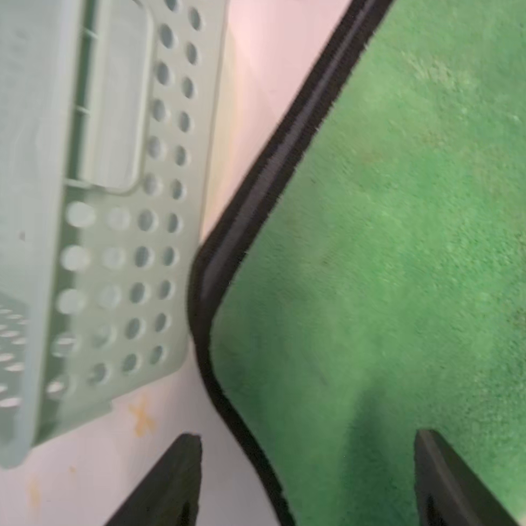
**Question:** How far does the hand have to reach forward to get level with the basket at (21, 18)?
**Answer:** Around 24.9 cm to go.

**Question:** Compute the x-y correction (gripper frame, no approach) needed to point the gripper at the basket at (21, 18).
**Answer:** It's 21.9 cm left and 9.4 cm up in the gripper's frame.

